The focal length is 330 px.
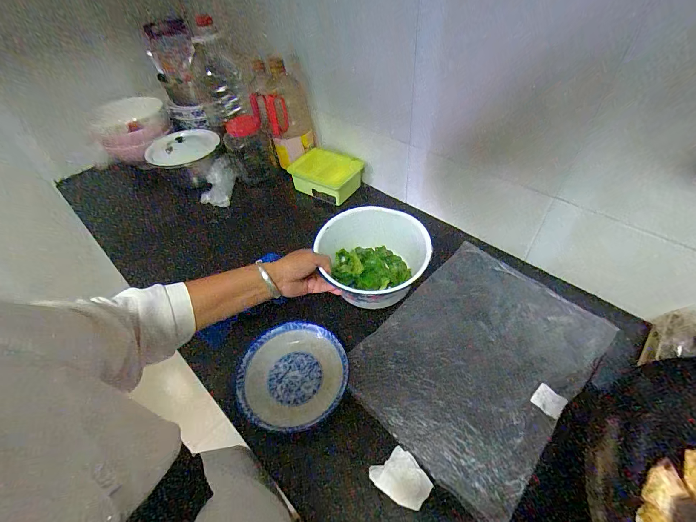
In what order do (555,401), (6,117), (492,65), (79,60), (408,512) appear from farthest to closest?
1. (6,117)
2. (79,60)
3. (492,65)
4. (555,401)
5. (408,512)

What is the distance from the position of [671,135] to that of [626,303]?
280mm

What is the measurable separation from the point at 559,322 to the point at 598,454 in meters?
0.217

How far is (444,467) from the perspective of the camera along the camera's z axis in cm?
43.9

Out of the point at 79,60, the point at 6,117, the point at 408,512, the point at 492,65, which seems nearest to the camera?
the point at 408,512

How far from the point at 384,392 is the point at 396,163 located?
545mm

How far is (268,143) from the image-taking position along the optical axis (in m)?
0.834

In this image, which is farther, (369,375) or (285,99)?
(285,99)

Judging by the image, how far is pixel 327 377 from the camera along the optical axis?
0.520 metres

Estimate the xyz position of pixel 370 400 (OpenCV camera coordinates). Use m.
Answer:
(0.034, 0.211, 0.496)

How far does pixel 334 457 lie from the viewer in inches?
17.76

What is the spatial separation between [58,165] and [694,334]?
1490 mm

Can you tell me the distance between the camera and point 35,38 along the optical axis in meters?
0.653

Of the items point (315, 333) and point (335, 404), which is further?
point (315, 333)

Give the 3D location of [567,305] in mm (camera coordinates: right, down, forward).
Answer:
(397, 81, 594)

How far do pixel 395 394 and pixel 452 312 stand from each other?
187 mm

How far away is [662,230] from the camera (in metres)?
0.494

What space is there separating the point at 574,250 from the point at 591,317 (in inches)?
4.81

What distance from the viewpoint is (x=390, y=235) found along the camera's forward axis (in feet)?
1.993

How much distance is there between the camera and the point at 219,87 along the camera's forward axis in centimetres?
93.3

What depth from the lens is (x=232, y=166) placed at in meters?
0.890

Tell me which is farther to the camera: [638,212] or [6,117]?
[6,117]

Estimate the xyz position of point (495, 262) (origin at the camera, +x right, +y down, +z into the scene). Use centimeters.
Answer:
(30.0, 0.3, 66.6)
